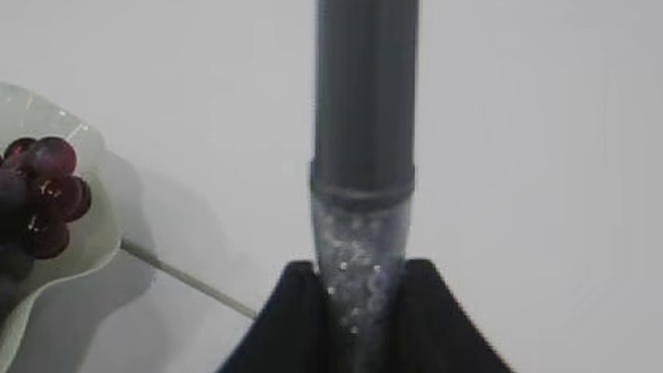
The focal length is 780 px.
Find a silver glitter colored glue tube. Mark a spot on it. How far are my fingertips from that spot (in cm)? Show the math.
Where the fingertips would meet: pixel (354, 283), depth ~ 12.1 cm
Silver glitter colored glue tube: pixel (367, 24), depth ~ 9.1 cm
Ahead = object depth - fingertip depth = 9.1 - 12.1 = -3.0 cm
Right of the fingertips ~ 0.2 cm
Down from the fingertips ~ -3.6 cm
Straight-line distance = sqrt(ahead**2 + right**2 + down**2) = sqrt((-3.0)**2 + 0.2**2 + (-3.6)**2) = 4.7 cm
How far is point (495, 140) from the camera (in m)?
0.479
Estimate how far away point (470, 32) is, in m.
0.591
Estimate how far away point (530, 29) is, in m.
0.602
